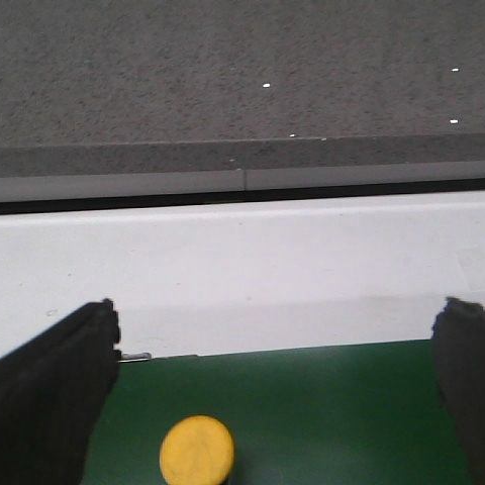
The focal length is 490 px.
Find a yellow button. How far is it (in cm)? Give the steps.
Pixel: (195, 457)
Opposite edges: (161, 450), (233, 450)
Size in the image = 233 - 161 = 72 px
True size ~ 3.8 cm
Depth = focal length * true size / size in the image = 490 * 3.8 / 72 = 25.9 cm
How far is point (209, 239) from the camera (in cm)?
51.0
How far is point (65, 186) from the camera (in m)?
0.507
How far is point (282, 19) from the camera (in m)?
0.579
